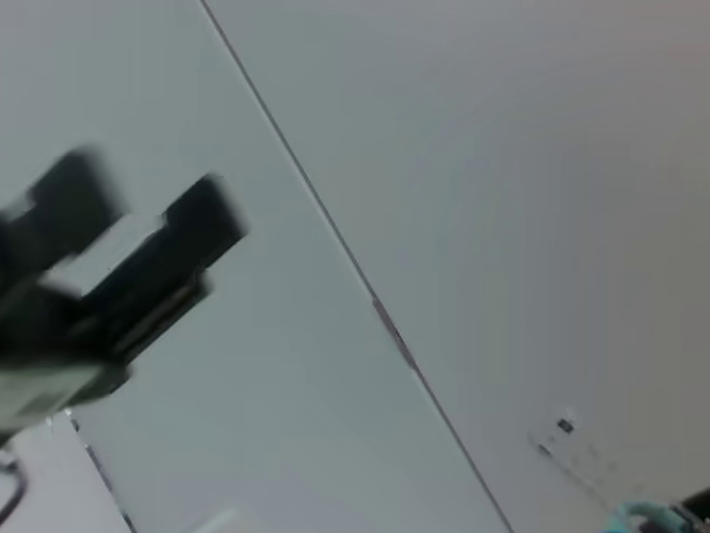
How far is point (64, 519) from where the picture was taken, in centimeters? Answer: 90.0 cm from the camera.
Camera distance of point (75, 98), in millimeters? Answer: Around 773 mm.
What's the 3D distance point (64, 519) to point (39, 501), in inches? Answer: Estimated: 1.0 in.
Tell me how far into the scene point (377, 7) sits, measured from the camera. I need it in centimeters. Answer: Depth: 57.8 cm.
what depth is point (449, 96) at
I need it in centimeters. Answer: 56.9 cm from the camera.
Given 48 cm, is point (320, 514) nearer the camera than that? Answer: no
